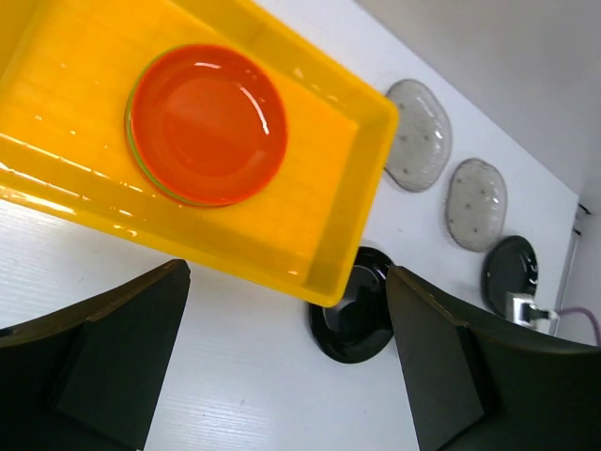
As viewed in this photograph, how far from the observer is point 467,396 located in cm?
7.6

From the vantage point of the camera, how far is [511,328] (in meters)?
0.082

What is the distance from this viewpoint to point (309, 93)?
1.444 ft

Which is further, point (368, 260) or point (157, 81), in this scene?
point (368, 260)

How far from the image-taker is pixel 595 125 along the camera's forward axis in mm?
543

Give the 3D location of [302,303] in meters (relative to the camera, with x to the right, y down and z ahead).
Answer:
(0.003, 0.091, 0.451)

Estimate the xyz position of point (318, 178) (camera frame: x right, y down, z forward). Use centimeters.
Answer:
(2.2, -6.2, 45.2)

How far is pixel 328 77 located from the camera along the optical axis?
0.402 meters

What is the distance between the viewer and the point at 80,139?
32.9 cm

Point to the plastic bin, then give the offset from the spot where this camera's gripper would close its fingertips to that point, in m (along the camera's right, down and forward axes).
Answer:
[319, 188], offset (0.030, -0.066, 0.304)

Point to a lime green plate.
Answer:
(131, 141)

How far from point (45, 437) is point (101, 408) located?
0.052 ft

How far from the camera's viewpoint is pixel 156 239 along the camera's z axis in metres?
0.307

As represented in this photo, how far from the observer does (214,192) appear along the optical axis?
0.371 metres

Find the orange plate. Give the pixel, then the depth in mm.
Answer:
[208,122], 373 mm

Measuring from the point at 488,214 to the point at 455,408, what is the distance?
1.998 feet

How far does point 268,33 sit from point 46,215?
0.268 metres

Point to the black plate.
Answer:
(357,309)

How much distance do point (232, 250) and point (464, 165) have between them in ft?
1.291

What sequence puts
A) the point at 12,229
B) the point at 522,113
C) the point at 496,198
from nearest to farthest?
the point at 12,229 < the point at 522,113 < the point at 496,198

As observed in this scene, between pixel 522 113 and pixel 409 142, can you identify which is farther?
pixel 522 113
